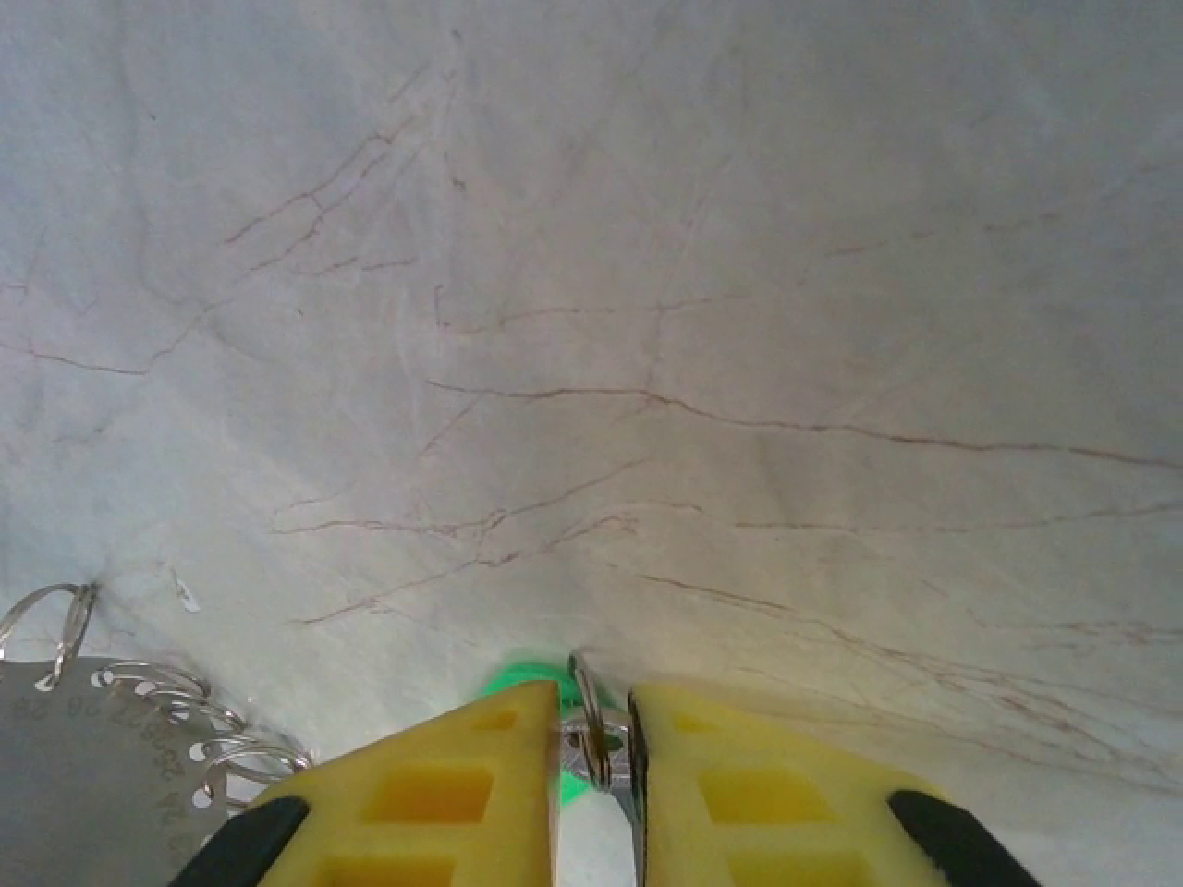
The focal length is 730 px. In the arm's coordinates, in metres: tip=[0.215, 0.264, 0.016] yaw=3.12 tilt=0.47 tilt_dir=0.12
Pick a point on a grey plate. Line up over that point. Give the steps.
Grey plate: pixel (74, 797)
Going straight down, the gripper lands at: (613, 688)
Gap right in the image ≈ -0.100 m
Gap up in the image ≈ -0.049 m
Image right, in the arm's axes = (cos(yaw), sin(yaw)) = (cos(3.12), sin(3.12)) = (-1.000, 0.022)
Image up, in the arm's axes = (-sin(yaw), cos(yaw)) = (-0.022, -1.000)
Move = gap right · image right + gap up · image up = -0.100 · (-1.000, 0.022) + (-0.049) · (-0.022, -1.000) = (0.101, 0.047) m
Target = tip + move = (0.215, 0.264) + (0.101, 0.047) = (0.316, 0.311) m
Distance to move = √(0.101² + 0.047²) = 0.111 m
Lined up already (within 0.02 m)? 0.111 ≥ 0.02, so no
